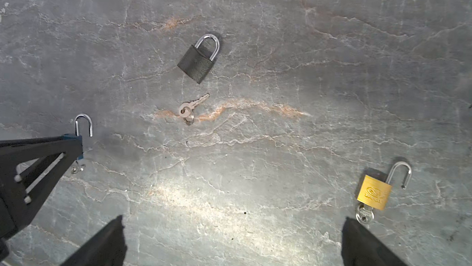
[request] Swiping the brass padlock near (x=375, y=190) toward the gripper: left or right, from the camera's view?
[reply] left
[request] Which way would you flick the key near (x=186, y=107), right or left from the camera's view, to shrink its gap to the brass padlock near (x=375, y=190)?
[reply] right
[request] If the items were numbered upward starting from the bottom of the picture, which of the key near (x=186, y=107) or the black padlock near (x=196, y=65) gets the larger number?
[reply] the black padlock
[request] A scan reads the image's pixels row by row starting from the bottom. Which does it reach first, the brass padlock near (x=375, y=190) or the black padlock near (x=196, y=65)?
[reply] the brass padlock
